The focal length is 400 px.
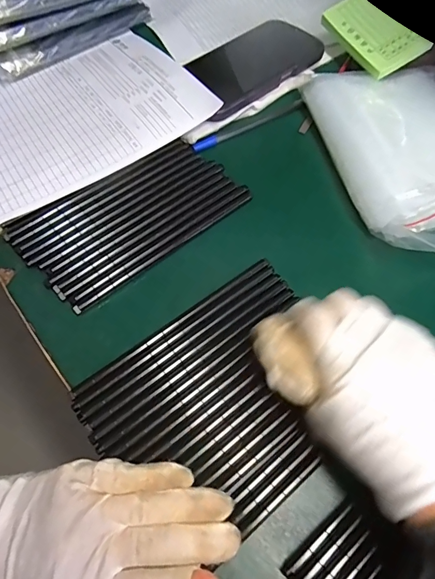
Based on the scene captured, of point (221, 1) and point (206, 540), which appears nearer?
point (206, 540)

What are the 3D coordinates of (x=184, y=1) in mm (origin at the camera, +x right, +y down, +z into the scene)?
(-41, -358, 501)

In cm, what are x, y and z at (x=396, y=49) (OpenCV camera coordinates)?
(18.1, -24.2, 40.7)

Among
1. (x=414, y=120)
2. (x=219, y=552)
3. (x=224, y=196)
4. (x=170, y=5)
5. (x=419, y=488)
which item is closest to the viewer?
(x=419, y=488)

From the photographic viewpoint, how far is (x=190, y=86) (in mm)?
391

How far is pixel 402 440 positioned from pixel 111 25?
0.502 metres

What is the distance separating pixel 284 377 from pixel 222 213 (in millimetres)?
160

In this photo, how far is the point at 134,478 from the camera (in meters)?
0.231

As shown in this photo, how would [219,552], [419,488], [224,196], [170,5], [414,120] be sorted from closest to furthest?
[419,488] < [219,552] < [224,196] < [414,120] < [170,5]

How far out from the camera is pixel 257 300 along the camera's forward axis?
0.306 m

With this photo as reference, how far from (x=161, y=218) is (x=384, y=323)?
192mm

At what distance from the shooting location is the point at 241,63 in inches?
16.53

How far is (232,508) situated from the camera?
0.233 m

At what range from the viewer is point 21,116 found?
1.283 ft

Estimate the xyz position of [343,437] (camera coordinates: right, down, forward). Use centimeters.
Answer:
(6.8, 8.0, 21.9)

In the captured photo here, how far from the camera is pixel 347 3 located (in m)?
0.429

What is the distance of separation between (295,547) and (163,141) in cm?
33.0

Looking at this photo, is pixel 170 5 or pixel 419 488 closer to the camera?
pixel 419 488

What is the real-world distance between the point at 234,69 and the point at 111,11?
162mm

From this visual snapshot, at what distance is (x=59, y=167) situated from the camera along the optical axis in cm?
35.6

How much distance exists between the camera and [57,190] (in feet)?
1.133

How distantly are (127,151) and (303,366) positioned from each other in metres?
0.250

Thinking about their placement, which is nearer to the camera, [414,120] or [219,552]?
[219,552]
